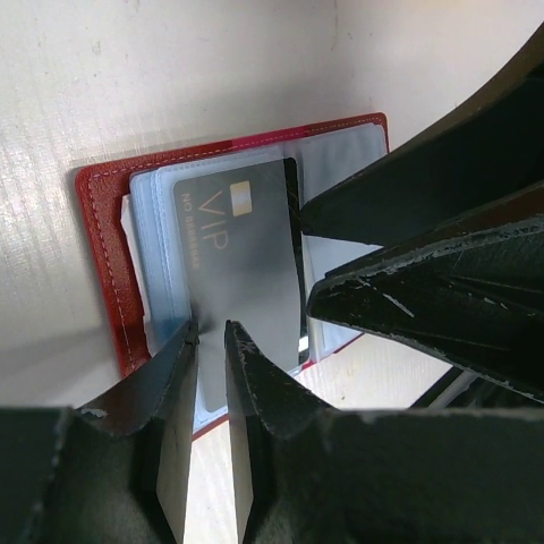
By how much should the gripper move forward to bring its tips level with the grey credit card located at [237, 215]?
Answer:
3.5 centimetres from the fingertips.
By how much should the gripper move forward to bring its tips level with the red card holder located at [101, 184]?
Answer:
2.4 centimetres from the fingertips.
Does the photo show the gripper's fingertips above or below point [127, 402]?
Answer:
The gripper's fingertips appear above point [127, 402] in the photo.
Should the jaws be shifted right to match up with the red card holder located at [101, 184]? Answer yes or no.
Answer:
No.
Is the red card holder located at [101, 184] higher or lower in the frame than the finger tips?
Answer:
The red card holder located at [101, 184] is higher in the frame.
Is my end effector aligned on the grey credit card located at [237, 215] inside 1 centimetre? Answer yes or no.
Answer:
No.
